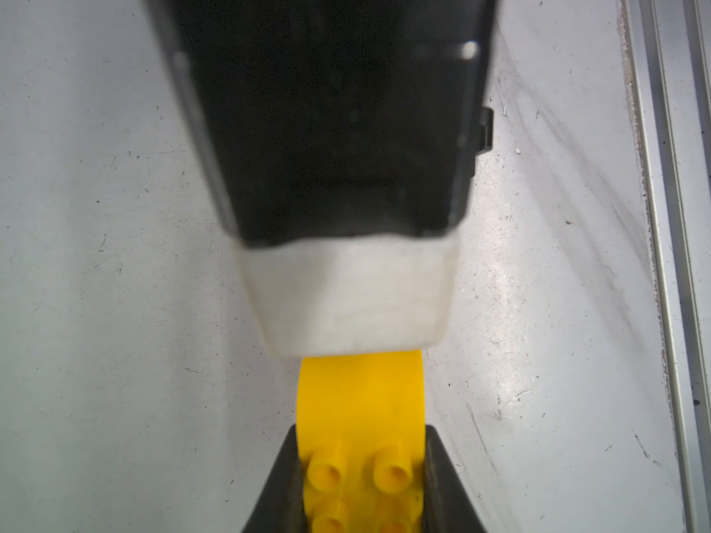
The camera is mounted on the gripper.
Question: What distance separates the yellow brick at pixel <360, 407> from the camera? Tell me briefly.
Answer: Estimated at 7.5 centimeters.

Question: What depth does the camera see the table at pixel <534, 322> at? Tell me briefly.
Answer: Roughly 18.3 centimeters from the viewpoint.

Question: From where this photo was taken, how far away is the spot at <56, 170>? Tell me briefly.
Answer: 19.2 centimeters from the camera.

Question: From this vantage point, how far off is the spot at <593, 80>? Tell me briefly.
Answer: Maybe 19.0 centimeters.

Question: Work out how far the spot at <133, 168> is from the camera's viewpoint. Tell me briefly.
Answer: Looks like 19.2 centimeters.

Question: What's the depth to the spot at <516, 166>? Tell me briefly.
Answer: About 18.8 centimeters from the camera.

